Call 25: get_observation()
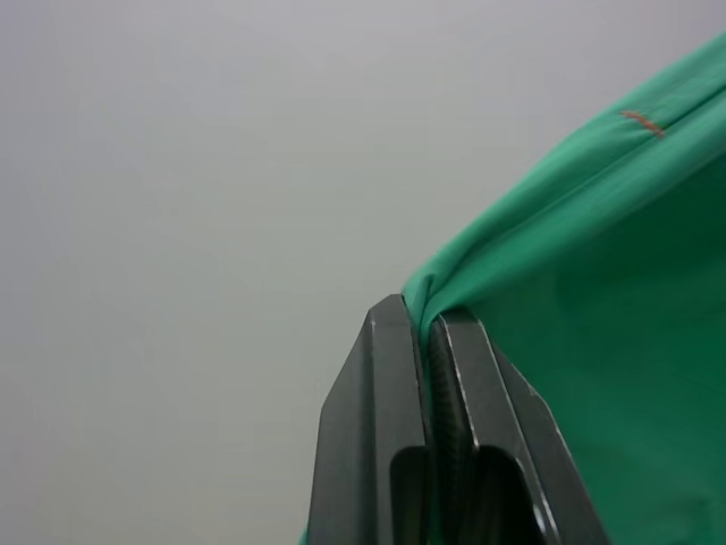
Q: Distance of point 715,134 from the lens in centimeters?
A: About 8.3 centimeters.
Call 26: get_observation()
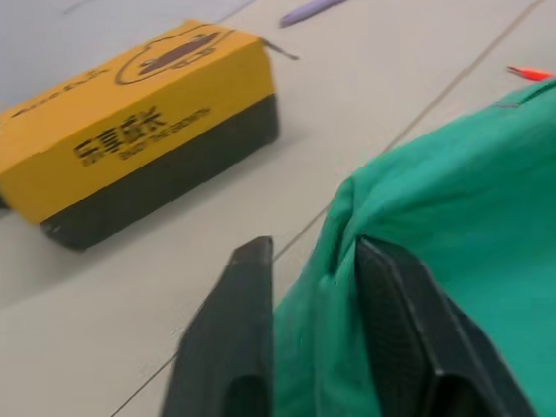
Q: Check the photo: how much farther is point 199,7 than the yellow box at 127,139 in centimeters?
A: About 32.5 centimeters.
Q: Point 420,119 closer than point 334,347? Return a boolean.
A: False
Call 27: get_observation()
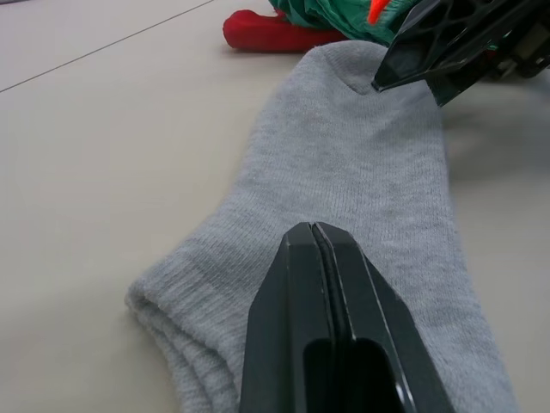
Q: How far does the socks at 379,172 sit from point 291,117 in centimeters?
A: About 4.6 centimeters.
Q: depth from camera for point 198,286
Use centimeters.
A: About 8.4 centimeters.
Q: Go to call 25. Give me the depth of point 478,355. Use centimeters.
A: About 7.2 centimeters.
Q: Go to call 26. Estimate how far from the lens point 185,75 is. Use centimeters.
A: About 27.8 centimeters.
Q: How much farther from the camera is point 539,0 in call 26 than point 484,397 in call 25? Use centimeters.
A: 36.3 centimeters.
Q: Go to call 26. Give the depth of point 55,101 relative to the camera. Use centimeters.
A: About 31.7 centimeters.
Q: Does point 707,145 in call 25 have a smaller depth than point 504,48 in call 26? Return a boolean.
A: True
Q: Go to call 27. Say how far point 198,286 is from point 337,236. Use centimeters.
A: About 3.6 centimeters.
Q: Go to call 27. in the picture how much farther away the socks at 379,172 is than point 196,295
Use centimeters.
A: About 5.1 centimeters.
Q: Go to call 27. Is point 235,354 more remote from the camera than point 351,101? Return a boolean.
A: False
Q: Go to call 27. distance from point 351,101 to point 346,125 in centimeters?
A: About 2.1 centimeters.
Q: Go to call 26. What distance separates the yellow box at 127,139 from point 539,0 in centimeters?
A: About 44.3 centimeters.
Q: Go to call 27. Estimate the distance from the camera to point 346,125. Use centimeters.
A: About 15.3 centimeters.
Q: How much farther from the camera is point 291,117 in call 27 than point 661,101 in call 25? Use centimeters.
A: 6.1 centimeters.
